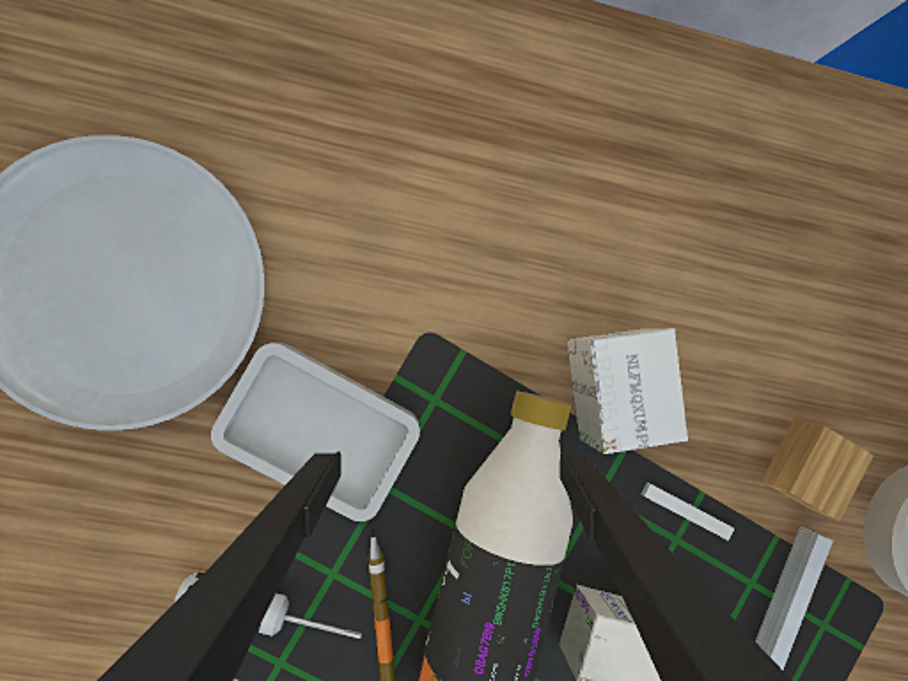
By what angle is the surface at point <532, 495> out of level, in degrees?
24

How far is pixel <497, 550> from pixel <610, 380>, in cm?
10.4

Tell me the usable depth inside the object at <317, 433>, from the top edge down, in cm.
0.8

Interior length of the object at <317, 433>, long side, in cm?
8.8

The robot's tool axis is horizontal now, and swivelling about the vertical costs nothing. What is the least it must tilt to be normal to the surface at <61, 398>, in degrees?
67

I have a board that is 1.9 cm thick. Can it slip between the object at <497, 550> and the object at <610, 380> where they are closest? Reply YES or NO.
NO

